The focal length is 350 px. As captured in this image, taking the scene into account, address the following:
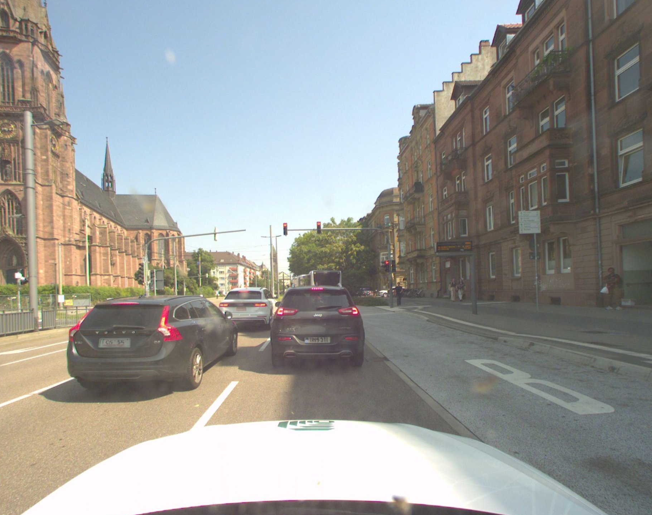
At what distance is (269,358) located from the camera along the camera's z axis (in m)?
7.51

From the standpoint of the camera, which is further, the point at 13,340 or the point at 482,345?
the point at 13,340

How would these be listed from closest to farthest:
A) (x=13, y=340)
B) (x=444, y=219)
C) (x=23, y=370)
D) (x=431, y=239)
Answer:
(x=23, y=370) < (x=13, y=340) < (x=444, y=219) < (x=431, y=239)

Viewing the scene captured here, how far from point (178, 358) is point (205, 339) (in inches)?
41.9

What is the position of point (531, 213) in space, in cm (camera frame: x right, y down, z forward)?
(915, -185, 1657)

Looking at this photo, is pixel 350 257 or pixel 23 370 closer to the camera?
pixel 23 370

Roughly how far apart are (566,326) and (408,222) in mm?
32736

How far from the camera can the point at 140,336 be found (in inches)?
182

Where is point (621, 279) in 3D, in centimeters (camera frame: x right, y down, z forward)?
(1217, 97, 1531)

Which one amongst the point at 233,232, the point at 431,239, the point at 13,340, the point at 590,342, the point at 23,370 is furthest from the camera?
the point at 431,239

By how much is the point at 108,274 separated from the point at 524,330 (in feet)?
245

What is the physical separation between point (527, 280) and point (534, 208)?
4623mm

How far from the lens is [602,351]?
644 cm

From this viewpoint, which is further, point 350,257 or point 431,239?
point 350,257

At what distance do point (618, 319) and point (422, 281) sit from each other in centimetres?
2995

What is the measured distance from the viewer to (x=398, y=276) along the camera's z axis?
2413 inches

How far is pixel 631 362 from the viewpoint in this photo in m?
5.58

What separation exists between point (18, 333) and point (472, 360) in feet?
50.8

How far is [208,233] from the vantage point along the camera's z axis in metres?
23.2

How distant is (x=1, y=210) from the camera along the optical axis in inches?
2171

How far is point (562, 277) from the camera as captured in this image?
745 inches

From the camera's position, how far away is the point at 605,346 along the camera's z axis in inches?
277

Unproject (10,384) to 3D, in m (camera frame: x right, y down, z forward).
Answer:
(-5.52, 2.19, 5.51)
